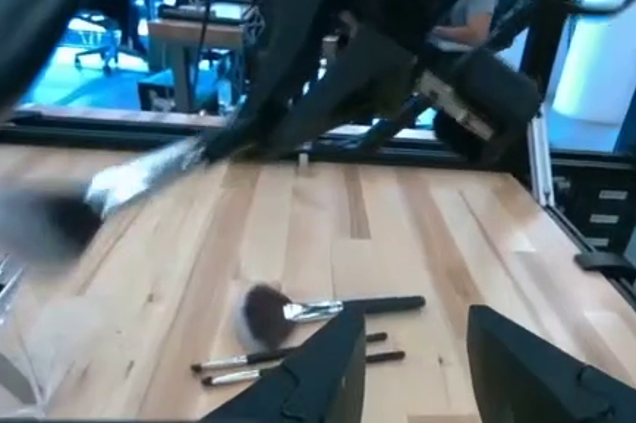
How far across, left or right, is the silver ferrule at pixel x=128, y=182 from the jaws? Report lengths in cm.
That's 10.7cm left.
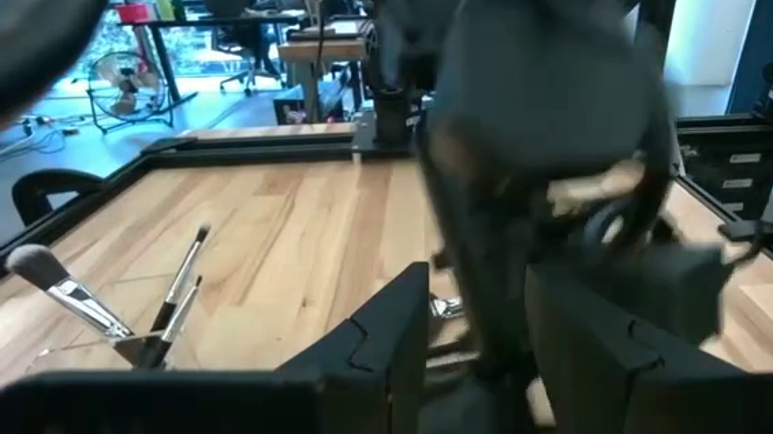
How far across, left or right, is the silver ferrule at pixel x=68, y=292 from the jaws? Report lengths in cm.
That's 22.0cm left.
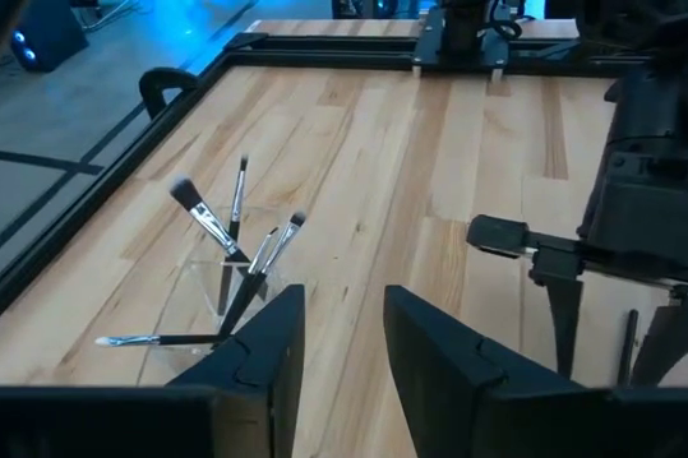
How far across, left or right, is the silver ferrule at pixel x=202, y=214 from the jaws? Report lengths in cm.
That's 9.2cm left.
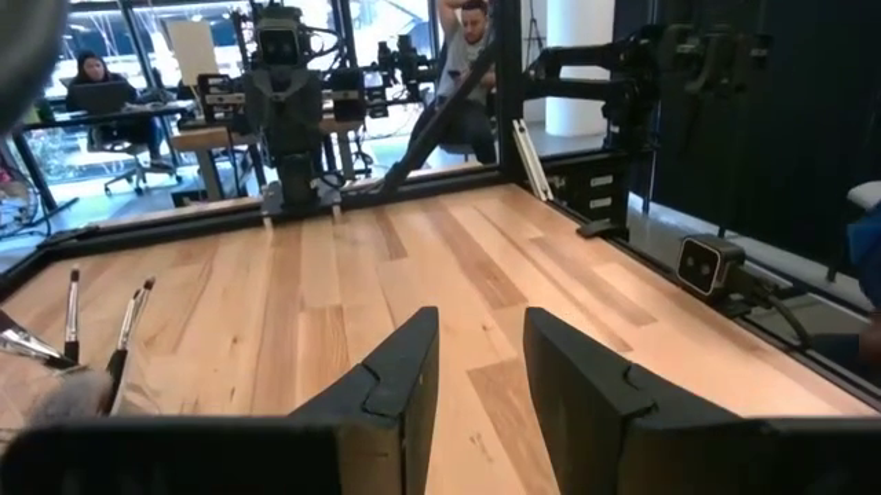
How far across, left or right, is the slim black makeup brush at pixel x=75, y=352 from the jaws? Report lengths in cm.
That's 26.8cm left.
